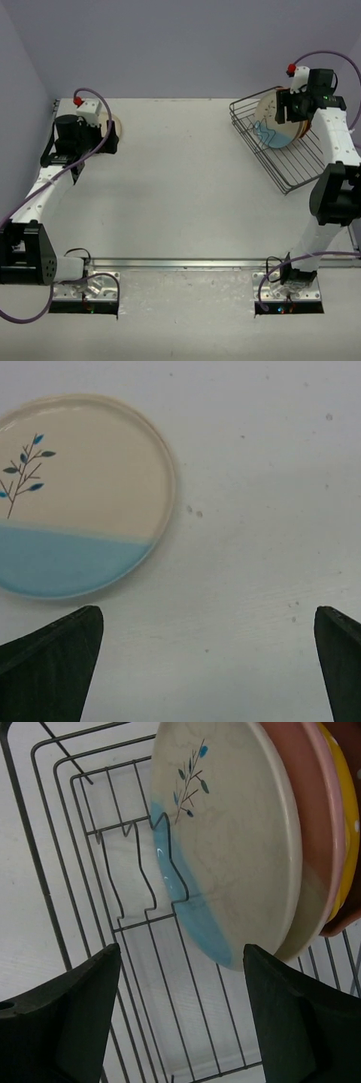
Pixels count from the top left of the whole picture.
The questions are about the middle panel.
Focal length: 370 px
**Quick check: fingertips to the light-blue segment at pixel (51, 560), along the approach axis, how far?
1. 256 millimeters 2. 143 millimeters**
2

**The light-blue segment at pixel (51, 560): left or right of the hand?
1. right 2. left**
2

